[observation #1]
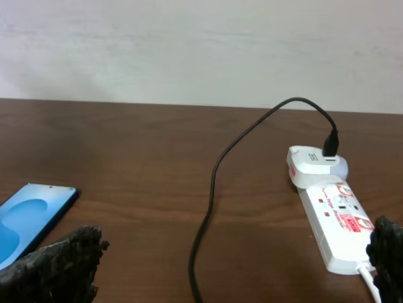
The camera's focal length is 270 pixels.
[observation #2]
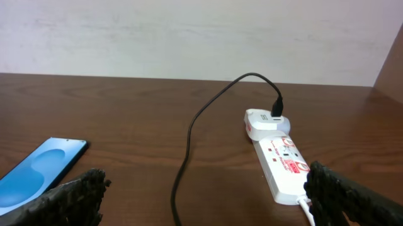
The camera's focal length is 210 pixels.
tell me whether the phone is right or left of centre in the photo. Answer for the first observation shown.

Left.

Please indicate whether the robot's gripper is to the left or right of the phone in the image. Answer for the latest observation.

Right.

